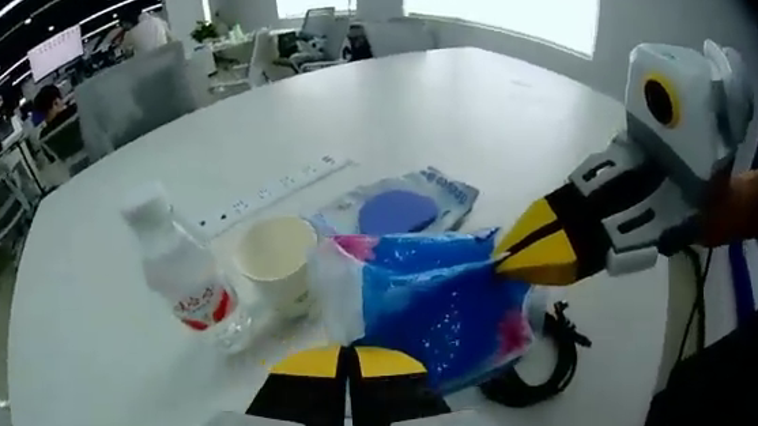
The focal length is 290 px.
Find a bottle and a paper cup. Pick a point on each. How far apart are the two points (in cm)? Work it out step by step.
Bottle: at (181, 271), depth ≈ 16.0 cm
Paper cup: at (272, 248), depth ≈ 25.6 cm
Gap across the image ≈ 3.6 cm
Depth gap = 25.6 - 16.0 = 9.6 cm
Total distance = sqrt(gap across the image^2 + depth gap^2) = sqrt(3.6^2 + 9.6^2) = 10.3 cm
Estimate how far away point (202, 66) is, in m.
2.141
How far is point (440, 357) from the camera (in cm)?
12.4
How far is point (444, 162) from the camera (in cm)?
43.8
